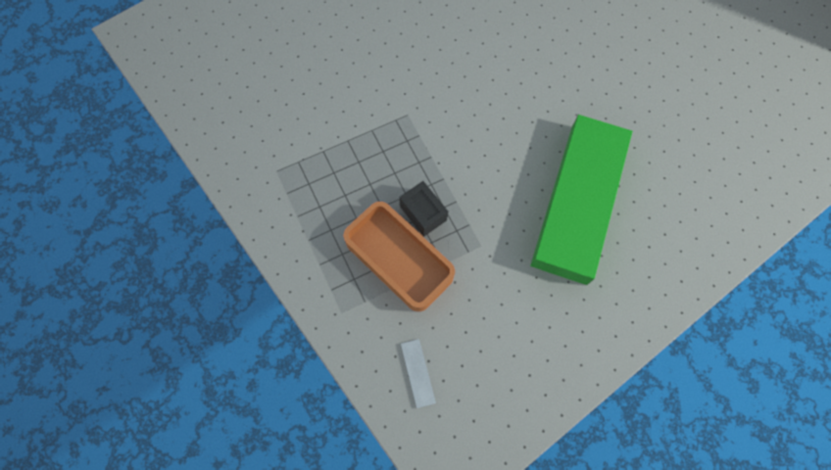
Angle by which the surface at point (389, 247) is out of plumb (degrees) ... 90
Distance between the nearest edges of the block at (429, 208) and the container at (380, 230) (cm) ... 0.9
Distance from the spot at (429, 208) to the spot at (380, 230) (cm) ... 8.5
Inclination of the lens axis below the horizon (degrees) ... 71
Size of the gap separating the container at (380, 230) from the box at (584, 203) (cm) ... 11.9
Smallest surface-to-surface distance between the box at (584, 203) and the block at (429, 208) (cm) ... 14.4
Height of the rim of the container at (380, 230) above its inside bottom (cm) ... 2.5
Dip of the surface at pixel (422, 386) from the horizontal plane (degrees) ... 0
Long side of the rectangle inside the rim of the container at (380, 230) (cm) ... 15.3
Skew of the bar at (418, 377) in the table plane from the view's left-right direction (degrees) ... 75
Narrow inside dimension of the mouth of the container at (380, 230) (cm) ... 7.2
